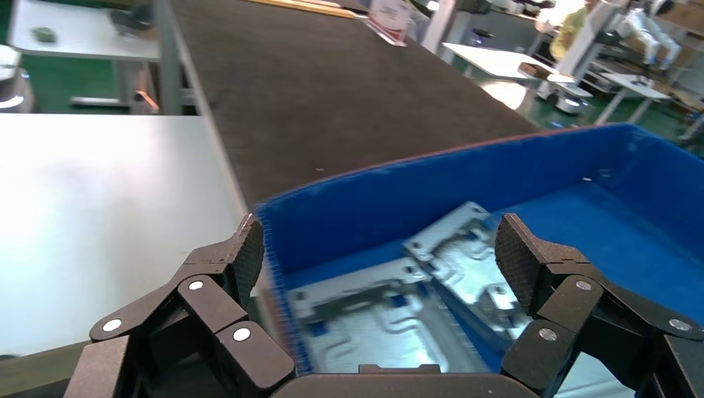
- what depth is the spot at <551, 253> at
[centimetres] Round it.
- ~12 cm
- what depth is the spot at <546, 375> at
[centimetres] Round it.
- ~7 cm
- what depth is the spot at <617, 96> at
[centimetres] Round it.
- ~459 cm
